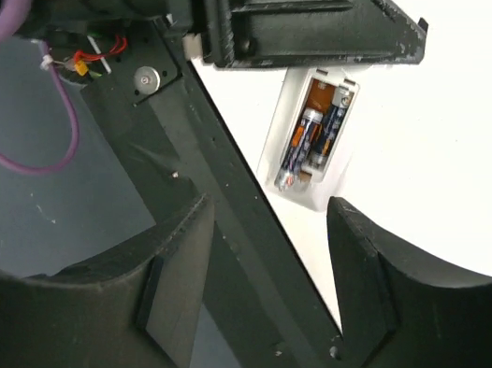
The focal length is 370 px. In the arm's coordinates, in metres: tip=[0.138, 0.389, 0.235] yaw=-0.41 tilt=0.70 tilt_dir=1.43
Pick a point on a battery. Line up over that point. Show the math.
Battery: pixel (301, 141)
Where the gripper would land: (289, 175)
Gap right in the image ≈ 0.006 m
Gap up in the image ≈ 0.018 m
Image right, in the arm's axes = (cos(yaw), sin(yaw)) = (cos(-0.41), sin(-0.41)) = (0.917, -0.399)
Image up, in the arm's axes = (-sin(yaw), cos(yaw)) = (0.399, 0.917)
Move = gap right × image right + gap up × image up = 0.006 × (0.917, -0.399) + 0.018 × (0.399, 0.917) = (0.013, 0.014) m
New position = tip + move = (0.138, 0.389) + (0.013, 0.014) = (0.151, 0.403) m
Length of the move = √(0.013² + 0.014²) = 0.019 m
Already lined up (within 0.02 m)? 0.019 < 0.02, so yes
